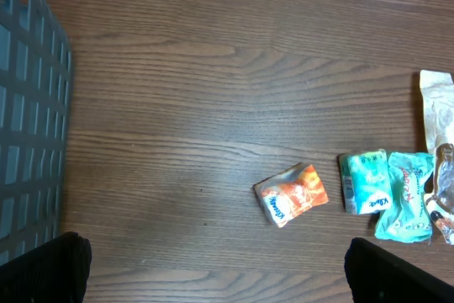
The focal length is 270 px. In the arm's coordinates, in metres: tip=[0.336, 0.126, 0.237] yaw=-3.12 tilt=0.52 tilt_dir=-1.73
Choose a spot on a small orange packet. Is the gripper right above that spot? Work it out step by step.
Small orange packet: at (292, 192)
Where the gripper would land: (194, 190)
Gap right in the picture: about 0.112 m
Gap up in the picture: about 0.001 m
Picture right, in the arm's axes = (cos(yaw), sin(yaw)) = (cos(-3.12), sin(-3.12)) = (-1.000, -0.022)
Picture up, in the arm's axes = (-sin(yaw), cos(yaw)) = (0.022, -1.000)
Move = gap right * picture right + gap up * picture up = 0.112 * (-1.000, -0.022) + 0.001 * (0.022, -1.000) = (-0.112, -0.003) m
Goal = tip + move = (0.336, 0.126) + (-0.112, -0.003) = (0.224, 0.123) m
Distance to move = sqrt((-0.112)^2 + (-0.003)^2) = 0.112 m
Lined up (within 0.02 m)? 0.112 >= 0.02, so no
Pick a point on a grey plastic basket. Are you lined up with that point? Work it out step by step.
Grey plastic basket: at (9, 72)
Where the gripper would land: (194, 190)
Gap right in the picture: about -0.126 m
Gap up in the picture: about 0.090 m
Picture right, in the arm's axes = (cos(yaw), sin(yaw)) = (cos(-3.12), sin(-3.12)) = (-1.000, -0.022)
Picture up, in the arm's axes = (-sin(yaw), cos(yaw)) = (0.022, -1.000)
Move = gap right * picture right + gap up * picture up = -0.126 * (-1.000, -0.022) + 0.090 * (0.022, -1.000) = (0.128, -0.087) m
Goal = tip + move = (0.336, 0.126) + (0.128, -0.087) = (0.464, 0.039) m
Distance to move = sqrt(0.128^2 + (-0.087)^2) = 0.155 m
Lined up (within 0.02 m)? 0.155 >= 0.02, so no
